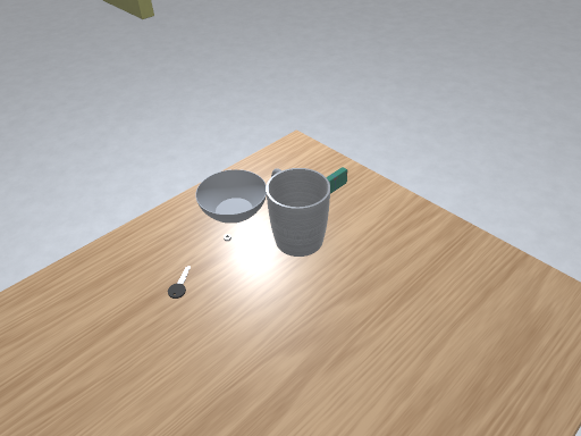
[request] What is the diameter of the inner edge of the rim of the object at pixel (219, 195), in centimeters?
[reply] 10
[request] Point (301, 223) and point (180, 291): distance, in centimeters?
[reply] 18
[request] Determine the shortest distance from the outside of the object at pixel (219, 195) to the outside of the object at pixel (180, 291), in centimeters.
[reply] 8
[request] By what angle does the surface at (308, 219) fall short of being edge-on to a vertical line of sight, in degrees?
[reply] 2
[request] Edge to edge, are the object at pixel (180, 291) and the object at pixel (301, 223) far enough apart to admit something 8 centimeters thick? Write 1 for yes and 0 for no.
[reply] 1
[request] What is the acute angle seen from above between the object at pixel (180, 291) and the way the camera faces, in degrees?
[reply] 24
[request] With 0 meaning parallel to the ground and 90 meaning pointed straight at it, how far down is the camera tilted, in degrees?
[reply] 43
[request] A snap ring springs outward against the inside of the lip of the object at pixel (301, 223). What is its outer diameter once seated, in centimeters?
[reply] 8
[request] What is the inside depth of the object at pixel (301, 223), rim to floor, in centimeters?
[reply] 9
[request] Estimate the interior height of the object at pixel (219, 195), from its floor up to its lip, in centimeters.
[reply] 4
